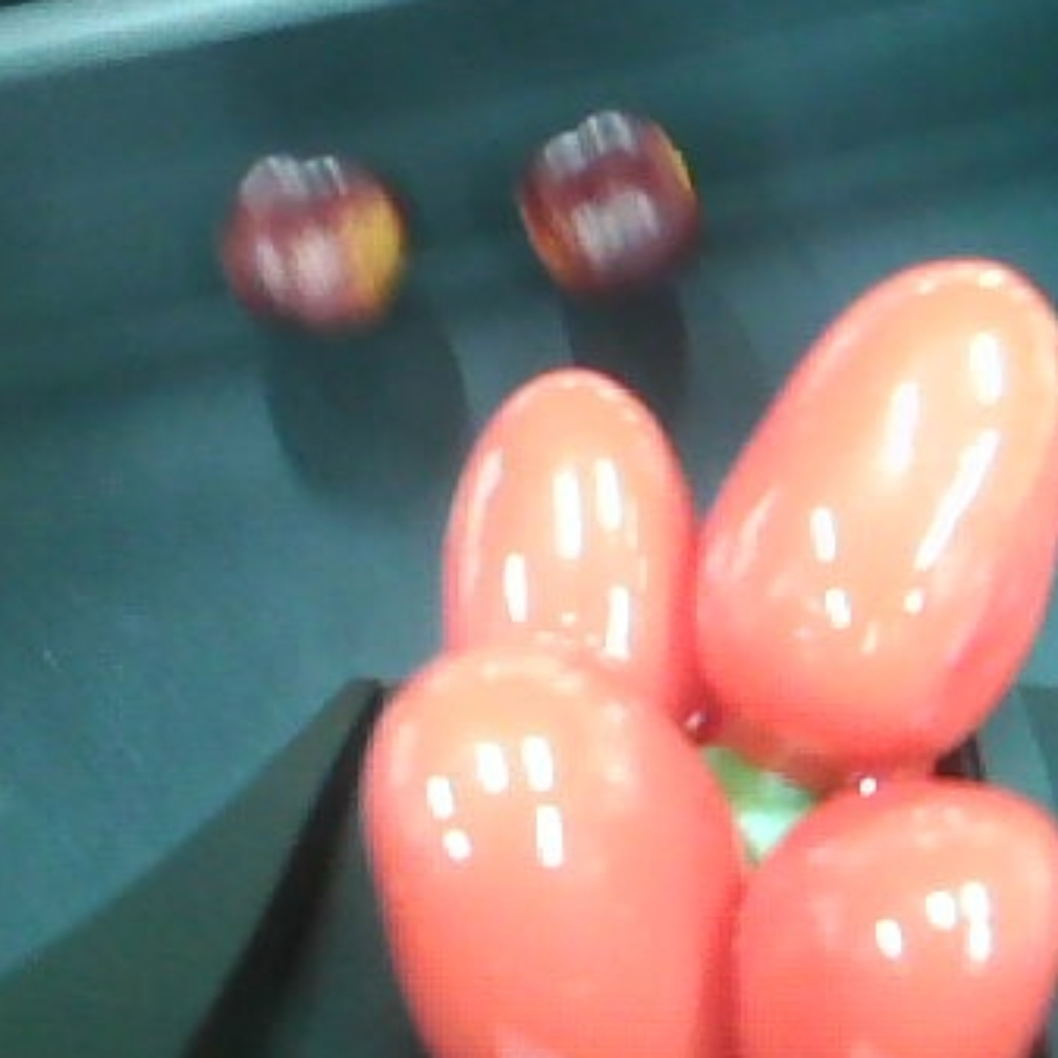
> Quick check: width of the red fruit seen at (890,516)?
2.3 cm
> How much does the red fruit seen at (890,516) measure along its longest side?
3.8 cm
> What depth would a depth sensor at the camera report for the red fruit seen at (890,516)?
10.0 cm
